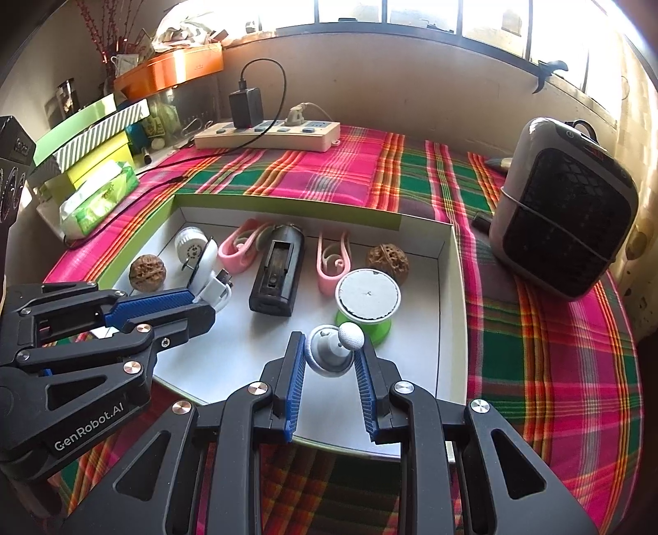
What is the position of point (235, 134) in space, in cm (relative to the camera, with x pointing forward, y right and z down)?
(33.7, -14.4, -22.3)

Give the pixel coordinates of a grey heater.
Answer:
(564, 222)

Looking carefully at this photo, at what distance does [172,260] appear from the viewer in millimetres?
189

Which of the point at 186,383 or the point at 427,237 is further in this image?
the point at 427,237

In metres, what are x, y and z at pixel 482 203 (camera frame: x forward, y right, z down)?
(0.247, 0.180, -0.084)

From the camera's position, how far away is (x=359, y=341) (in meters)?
0.10

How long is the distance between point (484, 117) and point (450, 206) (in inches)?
11.46

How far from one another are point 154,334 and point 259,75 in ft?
1.89

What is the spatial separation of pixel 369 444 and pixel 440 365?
0.06 m

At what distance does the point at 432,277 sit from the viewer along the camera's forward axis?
0.17 metres

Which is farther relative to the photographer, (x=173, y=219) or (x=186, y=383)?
(x=173, y=219)

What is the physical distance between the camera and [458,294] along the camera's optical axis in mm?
128

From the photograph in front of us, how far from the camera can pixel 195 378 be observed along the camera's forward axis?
0.420 ft

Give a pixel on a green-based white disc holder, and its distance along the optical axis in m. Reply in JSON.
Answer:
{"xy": [367, 294], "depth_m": 0.127}

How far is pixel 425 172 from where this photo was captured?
11.28 inches

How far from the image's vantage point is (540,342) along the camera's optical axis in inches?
5.22

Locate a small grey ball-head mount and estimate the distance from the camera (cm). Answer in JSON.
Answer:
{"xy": [331, 350], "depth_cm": 10.7}

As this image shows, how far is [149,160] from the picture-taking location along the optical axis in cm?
36.7

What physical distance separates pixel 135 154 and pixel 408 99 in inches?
24.02

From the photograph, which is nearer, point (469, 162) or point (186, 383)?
point (186, 383)
